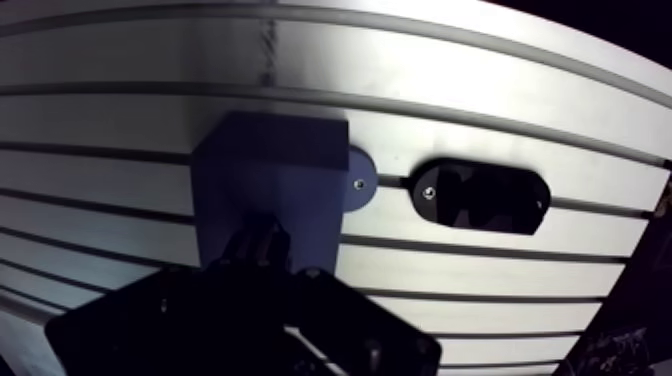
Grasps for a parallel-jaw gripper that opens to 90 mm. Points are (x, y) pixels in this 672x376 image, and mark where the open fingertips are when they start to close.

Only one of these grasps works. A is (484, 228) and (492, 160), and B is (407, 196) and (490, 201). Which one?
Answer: A

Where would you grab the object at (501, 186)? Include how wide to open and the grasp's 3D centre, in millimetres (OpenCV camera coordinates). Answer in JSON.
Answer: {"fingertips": [[472, 238], [508, 144]], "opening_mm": 73, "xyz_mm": [105, -3, 240]}

